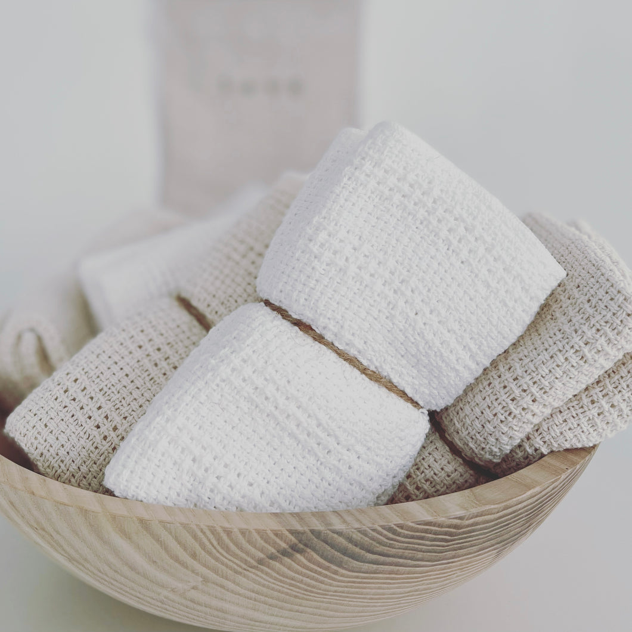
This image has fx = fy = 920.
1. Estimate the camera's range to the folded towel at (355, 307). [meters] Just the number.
0.310
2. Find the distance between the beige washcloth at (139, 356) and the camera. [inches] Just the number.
13.5
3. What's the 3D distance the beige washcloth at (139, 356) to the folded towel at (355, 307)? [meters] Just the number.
0.088
